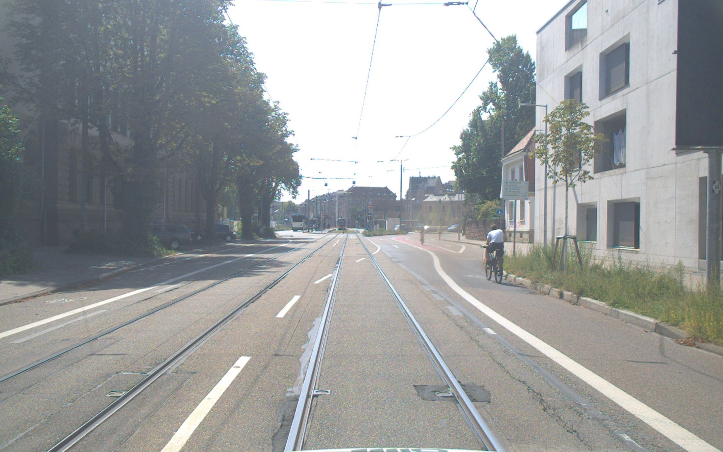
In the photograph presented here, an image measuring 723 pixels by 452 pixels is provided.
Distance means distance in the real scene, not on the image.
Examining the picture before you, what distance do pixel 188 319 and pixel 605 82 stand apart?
2556 centimetres

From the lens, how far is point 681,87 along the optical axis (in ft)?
33.1

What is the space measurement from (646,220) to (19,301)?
72.1ft

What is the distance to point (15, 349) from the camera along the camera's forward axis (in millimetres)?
7721

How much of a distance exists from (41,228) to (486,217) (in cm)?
4615

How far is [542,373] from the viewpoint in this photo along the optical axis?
642 cm

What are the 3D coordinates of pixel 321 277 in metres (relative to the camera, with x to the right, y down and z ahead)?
(-1.35, 1.54, 17.86)

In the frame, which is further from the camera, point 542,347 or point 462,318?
point 462,318

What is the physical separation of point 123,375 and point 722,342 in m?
7.69

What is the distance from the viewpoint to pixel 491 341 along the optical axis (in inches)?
320

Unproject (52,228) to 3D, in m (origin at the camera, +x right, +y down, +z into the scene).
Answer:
(-16.95, 0.32, 32.68)

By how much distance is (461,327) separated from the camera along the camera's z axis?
9.35 m

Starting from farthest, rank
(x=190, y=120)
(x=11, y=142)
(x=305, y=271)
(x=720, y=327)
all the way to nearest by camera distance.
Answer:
1. (x=190, y=120)
2. (x=305, y=271)
3. (x=11, y=142)
4. (x=720, y=327)

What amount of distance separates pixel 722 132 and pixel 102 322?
10553mm

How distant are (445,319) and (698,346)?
3.69m

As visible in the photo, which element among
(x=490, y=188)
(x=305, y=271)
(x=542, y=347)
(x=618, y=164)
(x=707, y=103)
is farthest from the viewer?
(x=490, y=188)

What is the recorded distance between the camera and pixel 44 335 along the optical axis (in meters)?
8.69

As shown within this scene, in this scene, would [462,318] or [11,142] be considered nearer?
[462,318]

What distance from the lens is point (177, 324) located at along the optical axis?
940 centimetres

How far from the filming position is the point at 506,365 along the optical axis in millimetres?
6881

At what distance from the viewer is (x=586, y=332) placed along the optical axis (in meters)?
9.31

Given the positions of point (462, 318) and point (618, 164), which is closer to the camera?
point (462, 318)

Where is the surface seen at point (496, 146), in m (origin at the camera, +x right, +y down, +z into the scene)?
(15.69, -8.79, 73.84)
